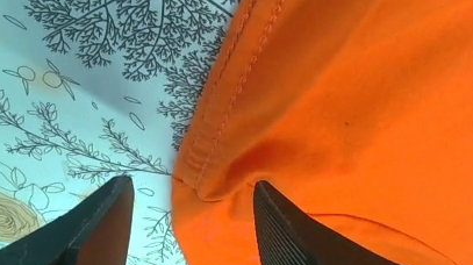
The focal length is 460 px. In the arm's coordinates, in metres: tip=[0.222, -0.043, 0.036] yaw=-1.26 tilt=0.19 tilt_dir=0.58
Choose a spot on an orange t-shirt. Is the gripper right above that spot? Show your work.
Orange t-shirt: at (392, 80)
Spot straight below the gripper: (193, 141)
Error right in the picture ≈ 0.064 m
Error up in the picture ≈ 0.030 m
Picture right, in the arm's axes = (cos(yaw), sin(yaw)) = (cos(-1.26), sin(-1.26)) = (0.306, -0.952)
Picture up, in the arm's axes = (-sin(yaw), cos(yaw)) = (0.952, 0.306)
Move = error right · picture right + error up · picture up = 0.064 · (0.306, -0.952) + 0.030 · (0.952, 0.306) = (0.048, -0.052) m
Goal = tip + move = (0.222, -0.043) + (0.048, -0.052) = (0.270, -0.095) m
Length of the move = √(0.048² + (-0.052)²) = 0.071 m
Lined up (within 0.02 m)? 0.071 ≥ 0.02, so no
